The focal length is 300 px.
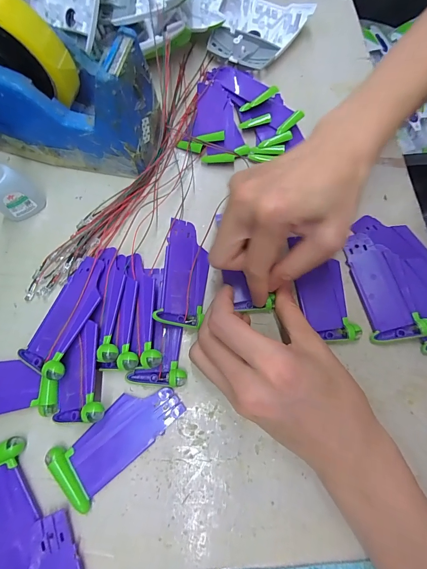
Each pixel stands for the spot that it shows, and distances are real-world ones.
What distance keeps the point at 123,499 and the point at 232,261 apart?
0.175 metres

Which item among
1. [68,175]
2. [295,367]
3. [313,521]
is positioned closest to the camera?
[295,367]

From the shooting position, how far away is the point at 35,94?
0.213 meters

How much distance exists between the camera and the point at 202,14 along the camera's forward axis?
312 millimetres

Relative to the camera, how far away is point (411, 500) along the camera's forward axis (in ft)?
0.567

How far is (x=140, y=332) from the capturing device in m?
0.225

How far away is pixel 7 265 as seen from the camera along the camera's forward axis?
0.819ft

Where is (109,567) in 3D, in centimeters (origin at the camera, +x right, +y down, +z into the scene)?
(-6.7, 17.6, 19.7)

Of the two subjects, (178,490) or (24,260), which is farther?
(24,260)

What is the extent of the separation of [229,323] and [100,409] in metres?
0.104

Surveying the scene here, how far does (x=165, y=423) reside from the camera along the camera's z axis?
0.219 m

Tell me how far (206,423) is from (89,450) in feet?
0.268

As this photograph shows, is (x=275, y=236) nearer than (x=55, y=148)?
Yes

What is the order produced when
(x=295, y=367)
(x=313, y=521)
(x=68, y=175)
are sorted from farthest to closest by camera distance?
(x=68, y=175)
(x=313, y=521)
(x=295, y=367)

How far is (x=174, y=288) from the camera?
0.772ft

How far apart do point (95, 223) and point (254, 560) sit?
266 mm

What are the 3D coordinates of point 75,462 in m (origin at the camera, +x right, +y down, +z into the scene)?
(-0.093, 0.117, 0.205)

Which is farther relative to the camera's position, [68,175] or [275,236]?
[68,175]

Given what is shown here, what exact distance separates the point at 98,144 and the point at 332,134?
182 millimetres

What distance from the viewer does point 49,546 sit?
0.191 meters

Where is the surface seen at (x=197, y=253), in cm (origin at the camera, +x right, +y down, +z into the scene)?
(-1.5, -2.8, 24.9)

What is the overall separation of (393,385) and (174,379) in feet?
0.537

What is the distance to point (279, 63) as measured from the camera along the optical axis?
320mm
